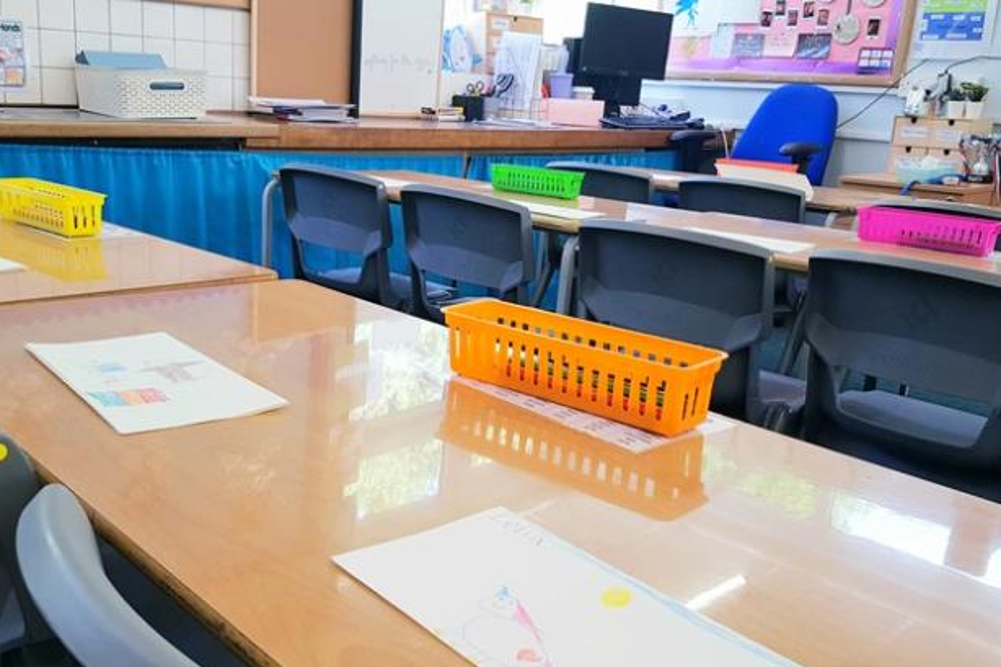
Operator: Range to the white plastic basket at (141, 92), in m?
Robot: 3.429 m
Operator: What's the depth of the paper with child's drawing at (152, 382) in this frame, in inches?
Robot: 69.5 in
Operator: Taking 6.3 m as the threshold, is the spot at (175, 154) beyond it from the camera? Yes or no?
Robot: no
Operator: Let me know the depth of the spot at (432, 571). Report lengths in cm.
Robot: 148.6 cm
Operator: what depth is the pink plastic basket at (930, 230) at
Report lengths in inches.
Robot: 109.1 in
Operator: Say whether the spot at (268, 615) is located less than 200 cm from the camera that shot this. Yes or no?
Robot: yes
